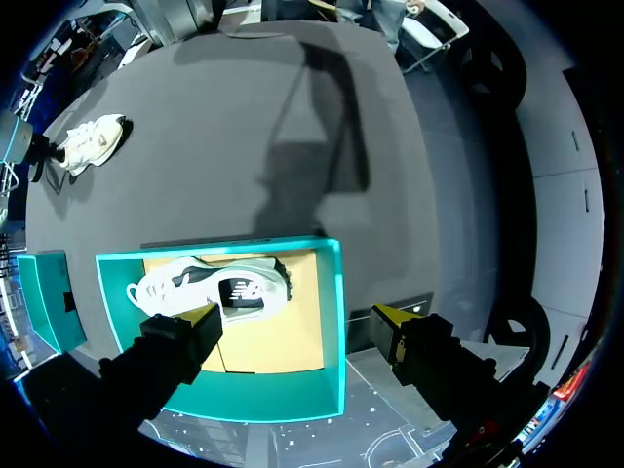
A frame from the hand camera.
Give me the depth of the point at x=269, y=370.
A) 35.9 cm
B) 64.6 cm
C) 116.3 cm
A)
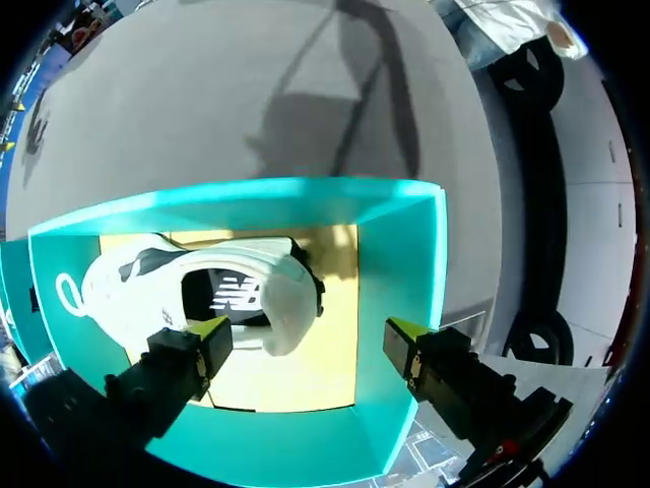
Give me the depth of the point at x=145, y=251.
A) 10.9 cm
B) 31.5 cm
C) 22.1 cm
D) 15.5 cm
D)
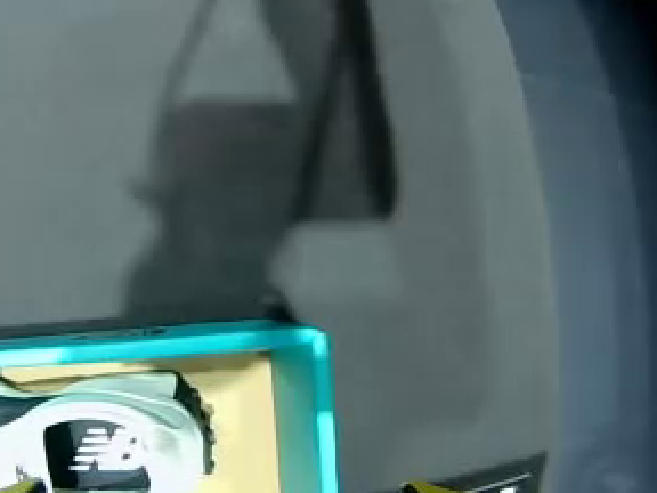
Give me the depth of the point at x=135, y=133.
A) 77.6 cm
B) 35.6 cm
B)
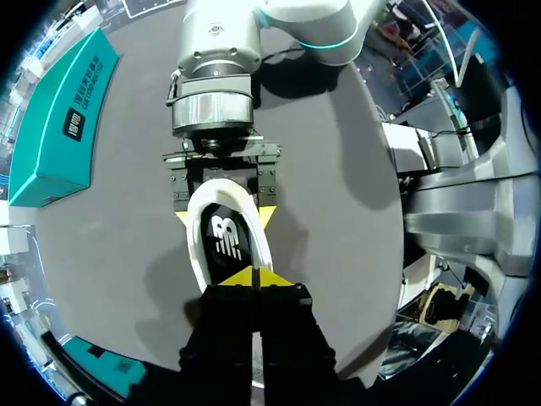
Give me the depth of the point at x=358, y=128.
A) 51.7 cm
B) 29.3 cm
B)
